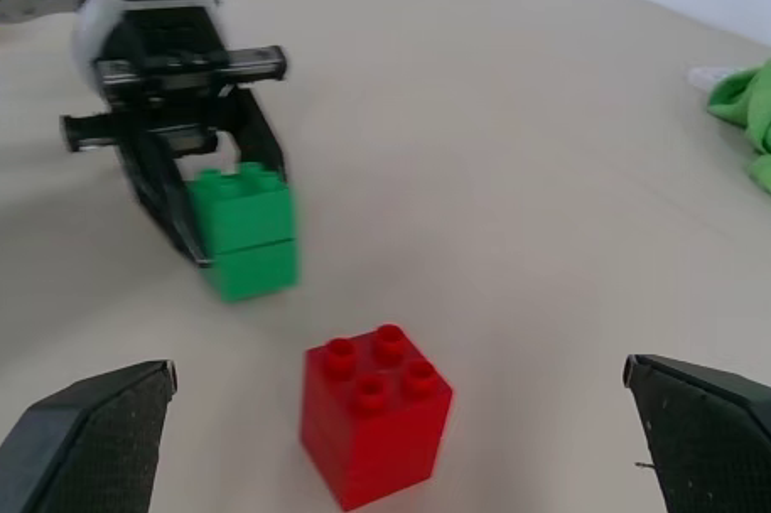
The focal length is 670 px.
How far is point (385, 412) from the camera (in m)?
0.18
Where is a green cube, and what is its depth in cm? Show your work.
Location: (242, 208)
Edges: (197, 216), (291, 196)
Span in the image = sqrt((291 - 197)**2 + (216 - 196)**2) = 96 px
Actual span ~ 3.5 cm
Distance = focal length * actual span / span in the image = 670 * 3.5 / 96 = 24.4 cm
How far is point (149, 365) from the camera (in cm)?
9.7
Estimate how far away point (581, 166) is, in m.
0.40
